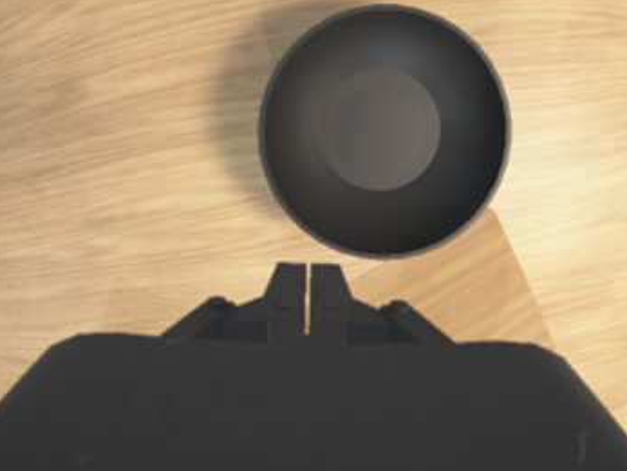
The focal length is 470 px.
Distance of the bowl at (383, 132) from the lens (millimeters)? 260 mm
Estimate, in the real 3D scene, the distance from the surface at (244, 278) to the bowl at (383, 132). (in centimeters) 12.4 cm
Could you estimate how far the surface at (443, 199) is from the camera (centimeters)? 25.7 cm
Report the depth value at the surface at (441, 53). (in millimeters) 230 mm
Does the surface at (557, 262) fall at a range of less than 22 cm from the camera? no
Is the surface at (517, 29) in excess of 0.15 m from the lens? yes
